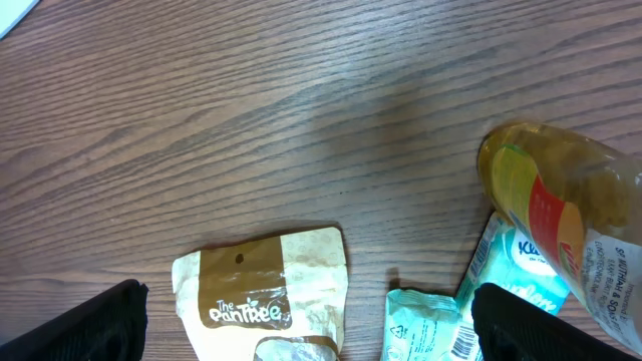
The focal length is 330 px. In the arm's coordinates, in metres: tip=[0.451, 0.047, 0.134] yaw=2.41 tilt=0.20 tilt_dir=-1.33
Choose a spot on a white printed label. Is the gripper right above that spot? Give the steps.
White printed label: pixel (612, 270)
Going straight down, the gripper lands at: (353, 169)
Gap right in the picture ≈ 0.081 m
Gap up in the picture ≈ 0.011 m (as if seen from straight overhead; perspective puts the point's pixel below the landing spot)
Picture right, in the arm's axes = (cos(yaw), sin(yaw)) = (cos(2.41), sin(2.41)) = (-0.744, 0.668)
Picture up, in the arm's axes = (-sin(yaw), cos(yaw)) = (-0.668, -0.744)
Move = gap right * picture right + gap up * picture up = 0.081 * (-0.744, 0.668) + 0.011 * (-0.668, -0.744) = (-0.068, 0.046) m
Goal = tip + move = (0.451, 0.047) + (-0.068, 0.046) = (0.383, 0.093) m
Length of the move = sqrt((-0.068)^2 + 0.046^2) = 0.082 m
Lined up (within 0.02 m)? 0.082 >= 0.02, so no
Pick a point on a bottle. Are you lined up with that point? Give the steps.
Bottle: pixel (563, 184)
Going straight down, the gripper lands at: (353, 169)
Gap right in the picture ≈ 0.083 m
Gap up in the picture ≈ 0.025 m (as if seen from straight overhead; perspective puts the point's pixel below the landing spot)
Picture right, in the arm's axes = (cos(yaw), sin(yaw)) = (cos(2.41), sin(2.41)) = (-0.744, 0.668)
Picture up, in the arm's axes = (-sin(yaw), cos(yaw)) = (-0.668, -0.744)
Move = gap right * picture right + gap up * picture up = 0.083 * (-0.744, 0.668) + 0.025 * (-0.668, -0.744) = (-0.078, 0.037) m
Goal = tip + move = (0.451, 0.047) + (-0.078, 0.037) = (0.373, 0.084) m
Length of the move = sqrt((-0.078)^2 + 0.037^2) = 0.086 m
Lined up (within 0.02 m)? 0.086 >= 0.02, so no
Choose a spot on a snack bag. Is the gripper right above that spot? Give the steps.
Snack bag: pixel (262, 289)
Going straight down, the gripper lands at: (353, 169)
Gap right in the picture ≈ -0.059 m
Gap up in the picture ≈ -0.084 m
Picture right, in the arm's axes = (cos(yaw), sin(yaw)) = (cos(2.41), sin(2.41)) = (-0.744, 0.668)
Picture up, in the arm's axes = (-sin(yaw), cos(yaw)) = (-0.668, -0.744)
Move = gap right * picture right + gap up * picture up = -0.059 * (-0.744, 0.668) + (-0.084) * (-0.668, -0.744) = (0.100, 0.023) m
Goal = tip + move = (0.451, 0.047) + (0.100, 0.023) = (0.551, 0.070) m
Length of the move = sqrt(0.100^2 + 0.023^2) = 0.103 m
Lined up (within 0.02 m)? 0.103 >= 0.02, so no
